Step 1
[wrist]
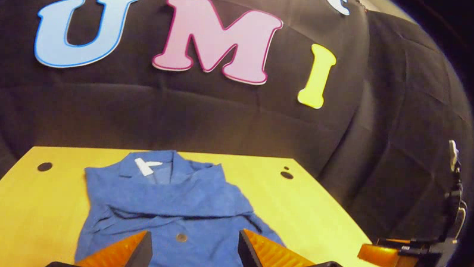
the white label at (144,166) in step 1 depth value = 0.505 metres
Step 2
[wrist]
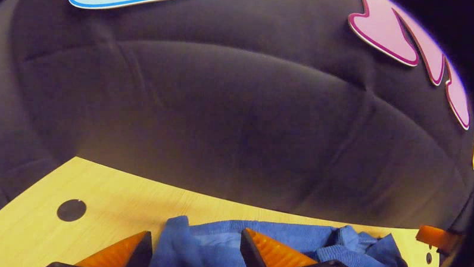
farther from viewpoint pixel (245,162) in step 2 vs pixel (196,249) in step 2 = pixel (245,162) in step 2
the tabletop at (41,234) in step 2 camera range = 0.118 metres
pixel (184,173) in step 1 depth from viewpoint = 0.523 metres
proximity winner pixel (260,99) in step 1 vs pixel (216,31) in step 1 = pixel (216,31) in step 1
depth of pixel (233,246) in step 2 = 0.197 metres
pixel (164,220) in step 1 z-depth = 0.323 metres
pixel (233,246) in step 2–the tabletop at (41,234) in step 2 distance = 0.281 metres
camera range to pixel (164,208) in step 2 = 0.245 metres
